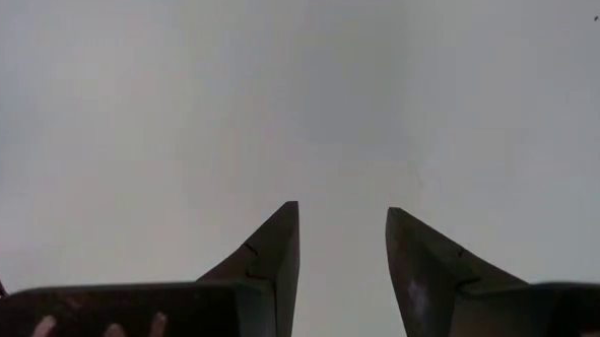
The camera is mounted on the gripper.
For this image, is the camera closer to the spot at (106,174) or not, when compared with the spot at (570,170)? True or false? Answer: false
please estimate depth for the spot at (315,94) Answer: 17.5 cm
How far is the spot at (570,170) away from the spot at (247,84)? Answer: 16.9 cm
